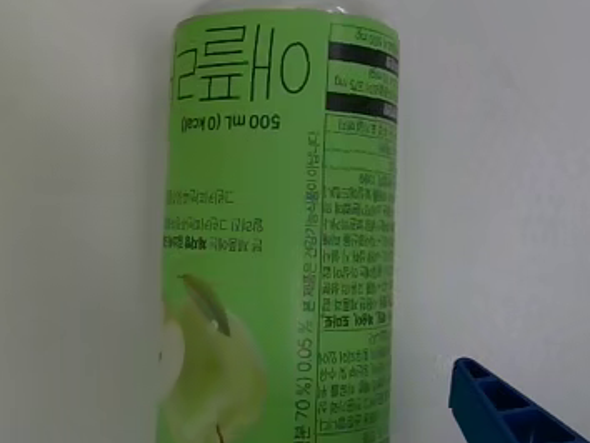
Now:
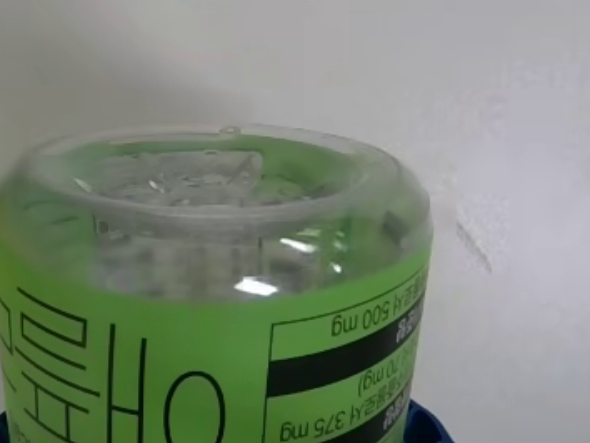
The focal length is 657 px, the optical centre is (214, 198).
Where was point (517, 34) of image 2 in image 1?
out of view
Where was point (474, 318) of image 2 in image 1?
[514, 165]
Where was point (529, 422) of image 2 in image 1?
[567, 269]
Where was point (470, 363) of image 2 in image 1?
[511, 209]
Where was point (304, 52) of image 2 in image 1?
out of view
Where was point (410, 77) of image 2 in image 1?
out of view
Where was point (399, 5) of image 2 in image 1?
out of view
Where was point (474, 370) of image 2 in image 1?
[514, 215]
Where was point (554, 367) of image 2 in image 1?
out of view
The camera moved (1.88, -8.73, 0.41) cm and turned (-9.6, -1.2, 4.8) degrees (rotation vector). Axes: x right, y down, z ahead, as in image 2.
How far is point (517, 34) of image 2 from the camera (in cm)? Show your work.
In image 1: out of view, so can't triangulate
Depth by eye ≈ 18.3 cm
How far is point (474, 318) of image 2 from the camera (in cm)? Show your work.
In image 1: (514, 165)
Lens distortion: small
Corrected for the turn = (514, 165) rotated by (9.6, 1.2, -4.8) degrees = (530, 25)
Disparity in y = 25 - 318 = -293 px
Pixels from centre = 25 - 198 = -173 px
Depth = (focal length * move down - pixels from centre * move ahead) / disparity = (657 * (-8.73) - (-173) * 0.41) / (-293) = (-5735.61 - (-70.93)) / (-293) = -5664.68 / (-293) = 19.3 cm
